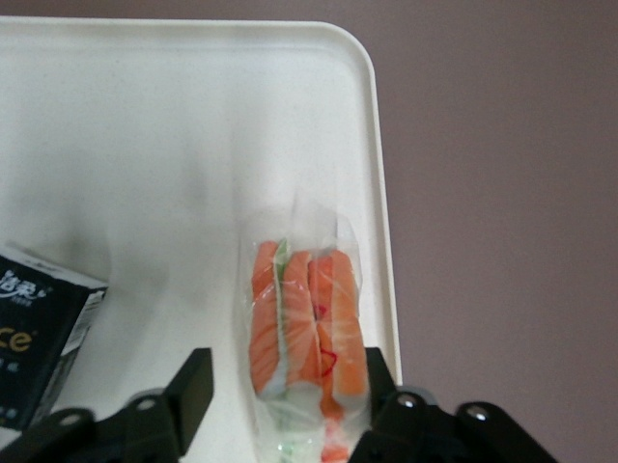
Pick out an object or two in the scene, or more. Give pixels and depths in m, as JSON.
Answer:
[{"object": "small black carton", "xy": [39, 333], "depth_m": 0.171}, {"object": "tray", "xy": [372, 145], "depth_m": 0.231}, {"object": "sandwich", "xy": [304, 333], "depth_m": 0.151}]

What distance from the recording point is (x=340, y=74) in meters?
0.23

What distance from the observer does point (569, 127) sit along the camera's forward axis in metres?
0.26

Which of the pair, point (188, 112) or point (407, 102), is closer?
point (188, 112)

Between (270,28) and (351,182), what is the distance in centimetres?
10.7

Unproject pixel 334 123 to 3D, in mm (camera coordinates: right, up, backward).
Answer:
(13, 67, -231)

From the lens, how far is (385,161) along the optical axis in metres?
0.24

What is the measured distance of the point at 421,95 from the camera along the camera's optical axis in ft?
0.80

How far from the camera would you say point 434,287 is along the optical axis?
0.24 meters

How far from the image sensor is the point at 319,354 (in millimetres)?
147

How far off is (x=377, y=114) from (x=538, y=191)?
12.5 centimetres

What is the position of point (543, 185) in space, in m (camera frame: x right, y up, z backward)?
(0.158, 0.032, -0.253)

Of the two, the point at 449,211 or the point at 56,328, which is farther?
the point at 449,211

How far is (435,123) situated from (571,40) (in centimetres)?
12.5

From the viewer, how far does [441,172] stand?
9.51 inches

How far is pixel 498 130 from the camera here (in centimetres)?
25.0

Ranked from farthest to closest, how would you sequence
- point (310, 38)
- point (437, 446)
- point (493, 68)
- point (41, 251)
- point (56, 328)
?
point (493, 68)
point (310, 38)
point (41, 251)
point (56, 328)
point (437, 446)

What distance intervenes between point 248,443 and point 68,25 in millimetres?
258
